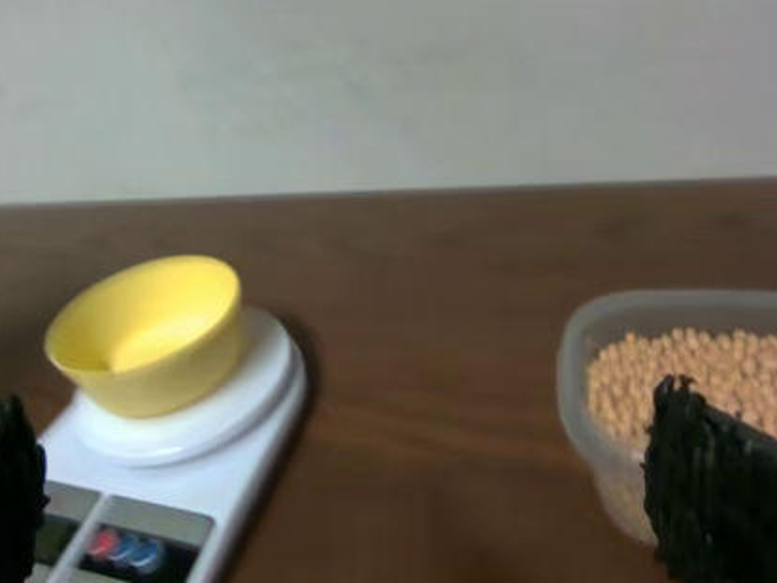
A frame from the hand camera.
In its own frame, the gripper should go toward the white scale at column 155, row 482 by ten centimetres left and eighteen centimetres down.
The distance from the fingertips to the pale yellow bowl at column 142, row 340 is thirty-five centimetres.
Ignoring sideways offset, the white scale is ahead of the fingertips along the approach axis by seventeen centimetres.
